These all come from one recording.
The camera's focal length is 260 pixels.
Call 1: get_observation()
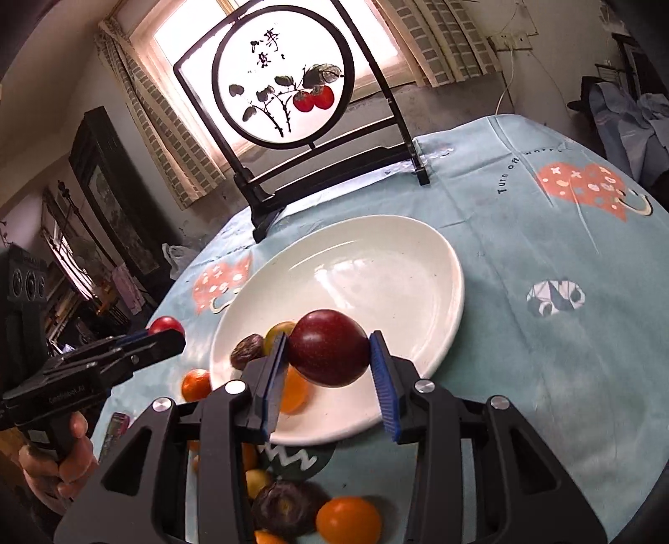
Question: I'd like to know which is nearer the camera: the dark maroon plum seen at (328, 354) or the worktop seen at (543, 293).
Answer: The dark maroon plum.

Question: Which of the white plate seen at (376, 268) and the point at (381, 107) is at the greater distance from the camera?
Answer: The point at (381, 107).

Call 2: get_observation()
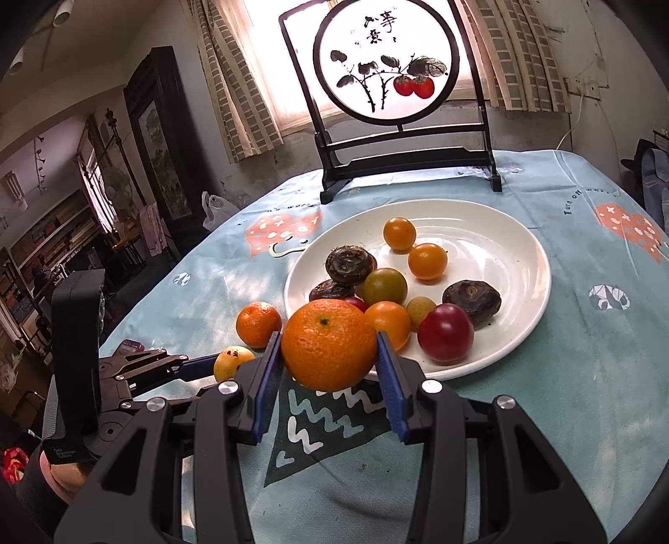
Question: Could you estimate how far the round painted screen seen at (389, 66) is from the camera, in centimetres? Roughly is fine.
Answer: Around 36 cm.

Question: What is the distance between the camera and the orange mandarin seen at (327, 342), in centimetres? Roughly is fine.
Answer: Around 10 cm.

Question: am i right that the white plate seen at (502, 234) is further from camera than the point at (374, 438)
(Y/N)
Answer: Y.

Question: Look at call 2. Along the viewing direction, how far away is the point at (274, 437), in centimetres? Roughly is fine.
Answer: Around 16 cm.

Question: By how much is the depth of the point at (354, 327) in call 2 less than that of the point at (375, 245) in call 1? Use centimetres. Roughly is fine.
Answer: 18 cm.

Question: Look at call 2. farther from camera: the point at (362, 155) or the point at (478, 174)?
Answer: The point at (362, 155).

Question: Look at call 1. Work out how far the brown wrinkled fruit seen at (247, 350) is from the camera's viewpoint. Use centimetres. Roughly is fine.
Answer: Around 23 cm.

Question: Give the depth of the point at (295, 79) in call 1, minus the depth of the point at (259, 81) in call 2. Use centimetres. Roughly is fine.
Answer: -62 cm.

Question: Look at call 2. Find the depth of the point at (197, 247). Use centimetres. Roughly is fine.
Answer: Around 51 cm.

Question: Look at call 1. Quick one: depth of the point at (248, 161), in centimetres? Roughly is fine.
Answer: Around 114 cm.

